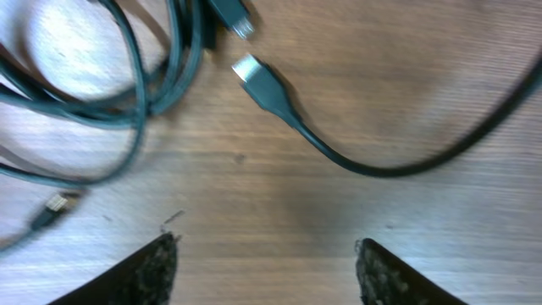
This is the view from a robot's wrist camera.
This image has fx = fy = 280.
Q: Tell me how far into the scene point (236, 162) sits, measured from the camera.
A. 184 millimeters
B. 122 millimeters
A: A.
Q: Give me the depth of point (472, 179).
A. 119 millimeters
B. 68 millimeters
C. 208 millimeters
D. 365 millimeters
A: C.
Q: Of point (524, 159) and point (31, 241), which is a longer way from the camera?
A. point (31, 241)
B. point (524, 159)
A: B.
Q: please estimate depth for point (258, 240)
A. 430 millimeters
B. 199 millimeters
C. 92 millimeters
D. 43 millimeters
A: B.
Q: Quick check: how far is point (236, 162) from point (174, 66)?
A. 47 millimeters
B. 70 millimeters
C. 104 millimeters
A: B.
